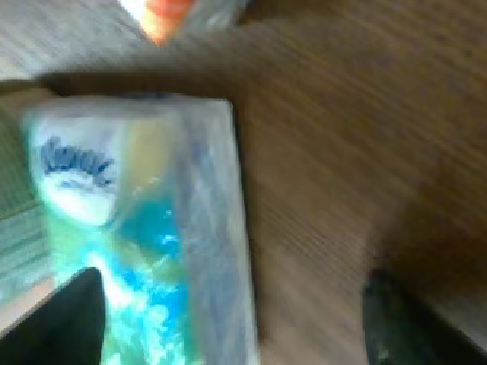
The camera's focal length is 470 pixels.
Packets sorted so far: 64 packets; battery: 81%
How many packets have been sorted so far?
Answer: 64 packets
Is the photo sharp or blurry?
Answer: Blurry
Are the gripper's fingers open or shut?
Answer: Open, spread apart
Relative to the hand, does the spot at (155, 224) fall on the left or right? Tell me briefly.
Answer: Left for the spot at (155, 224).
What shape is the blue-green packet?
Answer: It is roughly rectangular.
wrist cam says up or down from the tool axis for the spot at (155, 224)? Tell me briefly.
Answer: Up, in its own frame.
